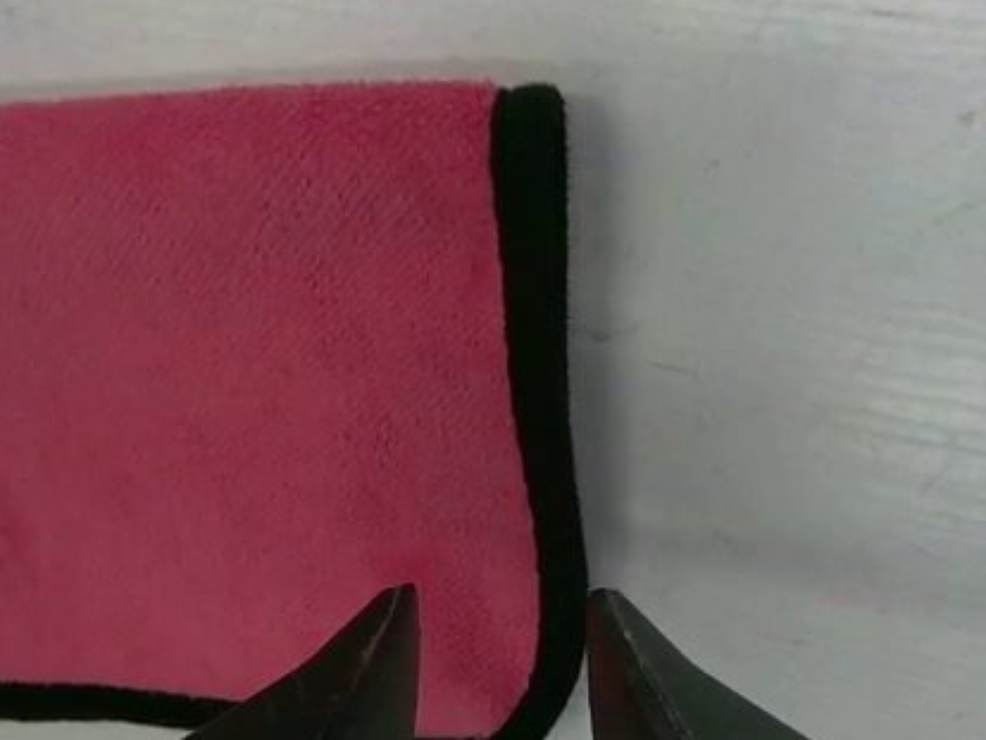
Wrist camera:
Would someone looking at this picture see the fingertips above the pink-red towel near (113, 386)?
no

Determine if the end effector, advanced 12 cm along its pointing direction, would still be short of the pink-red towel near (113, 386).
no

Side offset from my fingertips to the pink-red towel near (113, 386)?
80 mm left

